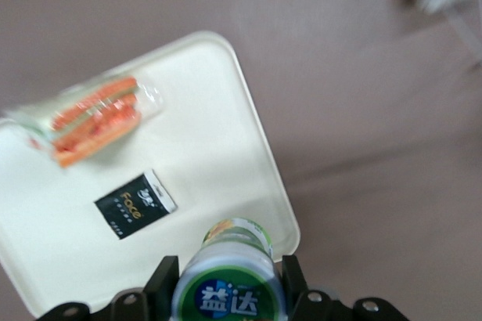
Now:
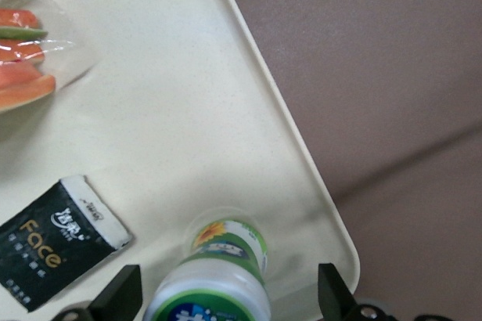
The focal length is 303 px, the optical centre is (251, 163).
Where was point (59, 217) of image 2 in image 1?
[142, 193]
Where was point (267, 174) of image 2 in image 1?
[255, 181]
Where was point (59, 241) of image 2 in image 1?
[141, 205]
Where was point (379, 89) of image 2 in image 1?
[323, 143]
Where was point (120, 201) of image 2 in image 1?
[171, 186]
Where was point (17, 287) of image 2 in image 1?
[116, 226]
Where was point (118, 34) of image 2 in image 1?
[180, 94]
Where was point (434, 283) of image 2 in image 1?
[341, 252]
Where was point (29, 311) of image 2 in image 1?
[120, 238]
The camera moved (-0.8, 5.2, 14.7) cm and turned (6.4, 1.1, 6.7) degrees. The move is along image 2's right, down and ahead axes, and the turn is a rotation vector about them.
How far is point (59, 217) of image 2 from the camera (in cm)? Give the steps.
Same point in image 1: (142, 193)
Lens distortion: small
With the camera's turn undone = (142, 193) rotated by (-6.4, -1.1, -6.7) degrees = (140, 241)
Disparity in x = 140 - 59 = 81 px
Pixels from centre = 140 - 251 = -111 px
Depth = (focal length * move right - pixels from centre * move ahead) / disparity = (303 * (-0.8) - (-111) * 14.7) / 81 = (-242.4 - (-1631.7)) / 81 = 1389.3 / 81 = 17.2 cm
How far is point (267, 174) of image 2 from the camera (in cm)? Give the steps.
Same point in image 1: (255, 181)
Lens distortion: small
With the camera's turn undone = (255, 181) rotated by (-6.4, -1.1, -6.7) degrees = (253, 215)
Disparity in y = 215 - 174 = 41 px
Pixels from centre = 215 - 163 = 52 px
Depth = (focal length * move down - pixels from centre * move ahead) / disparity = (303 * 5.2 - 52 * 14.7) / 41 = (1575.6 - 764.4) / 41 = 811.2 / 41 = 19.8 cm
